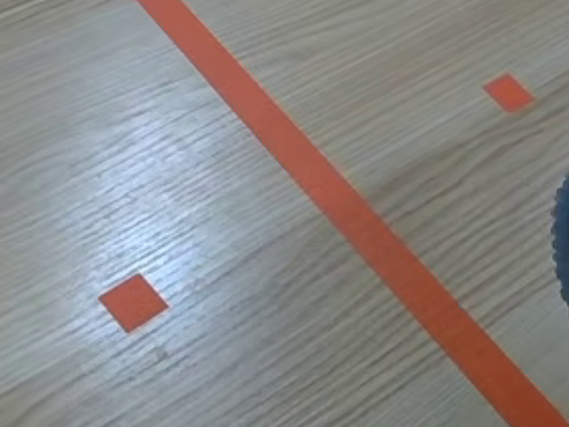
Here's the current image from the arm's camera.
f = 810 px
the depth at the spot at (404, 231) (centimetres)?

About 35.8 centimetres

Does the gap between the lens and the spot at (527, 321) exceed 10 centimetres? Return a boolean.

True

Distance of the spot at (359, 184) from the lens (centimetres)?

About 36.8 centimetres

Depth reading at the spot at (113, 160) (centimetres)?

About 35.6 centimetres

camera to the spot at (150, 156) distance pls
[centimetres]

About 36.0 centimetres

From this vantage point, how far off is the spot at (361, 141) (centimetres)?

About 38.1 centimetres

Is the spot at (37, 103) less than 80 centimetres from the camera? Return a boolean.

True

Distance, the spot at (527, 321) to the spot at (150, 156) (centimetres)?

About 17.4 centimetres

